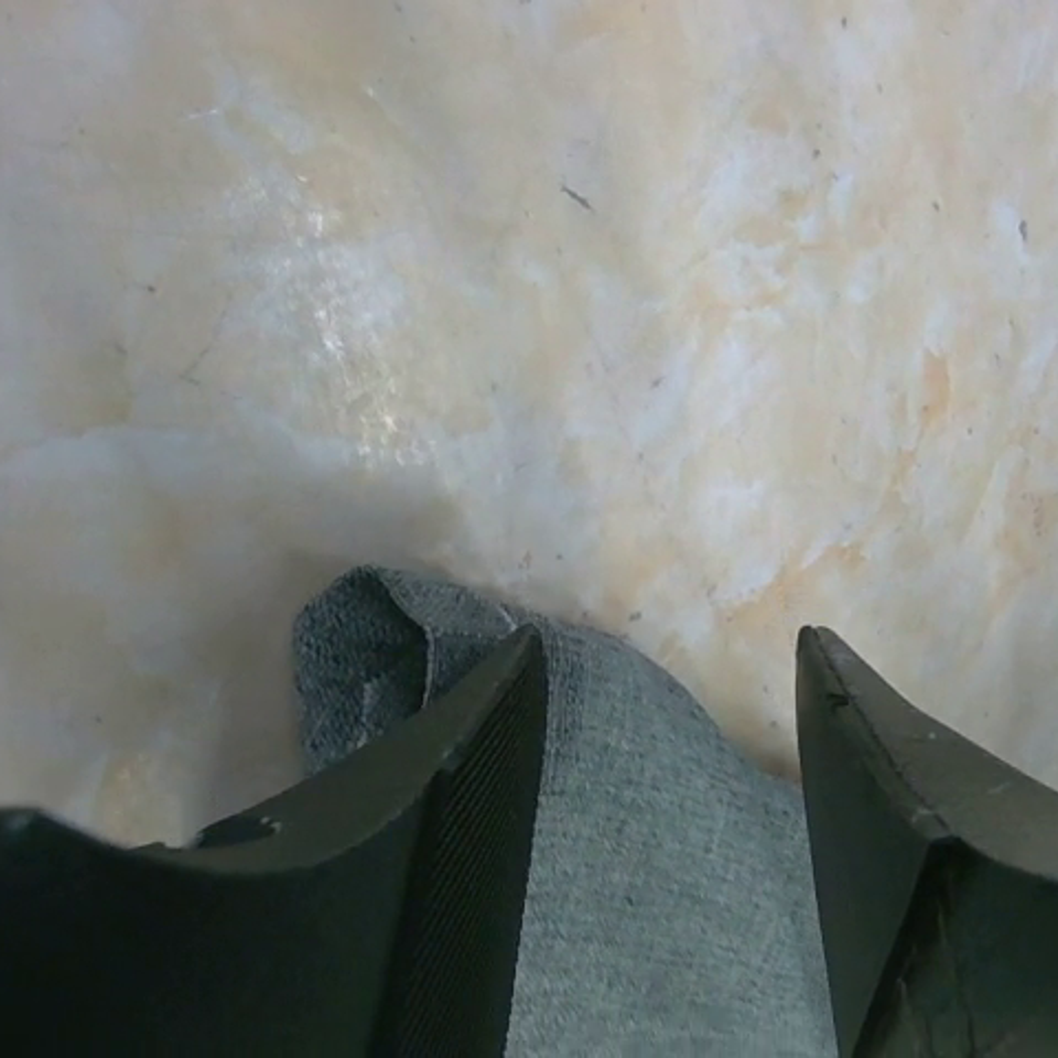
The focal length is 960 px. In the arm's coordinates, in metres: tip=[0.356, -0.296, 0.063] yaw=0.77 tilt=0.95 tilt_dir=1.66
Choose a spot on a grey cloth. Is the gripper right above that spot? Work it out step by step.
Grey cloth: at (673, 959)
Spot straight below the gripper: (519, 597)
Error right in the image: about 0.020 m
Error up in the image: about -0.075 m
Image right, in the arm's axes = (cos(yaw), sin(yaw)) = (cos(0.77), sin(0.77)) = (0.718, 0.696)
Image up, in the arm's axes = (-sin(yaw), cos(yaw)) = (-0.696, 0.718)
Move = error right * image right + error up * image up = 0.020 * (0.718, 0.696) + (-0.075) * (-0.696, 0.718) = (0.067, -0.040) m
Target = tip + move = (0.356, -0.296) + (0.067, -0.040) = (0.423, -0.336) m
Distance to move = sqrt(0.067^2 + (-0.040)^2) = 0.078 m
Lined up (within 0.02 m)? 0.078 >= 0.02, so no
